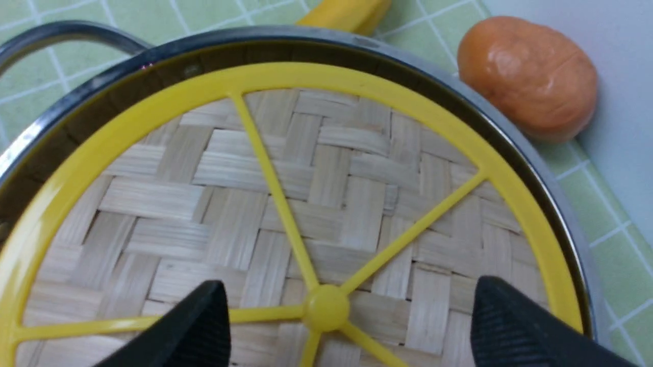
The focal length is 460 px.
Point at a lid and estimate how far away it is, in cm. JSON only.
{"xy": [326, 204], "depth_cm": 16.8}
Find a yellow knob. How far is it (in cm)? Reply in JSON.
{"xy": [326, 308], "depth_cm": 14.1}
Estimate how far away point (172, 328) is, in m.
0.09
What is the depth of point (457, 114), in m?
0.23
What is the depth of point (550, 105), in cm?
25.9
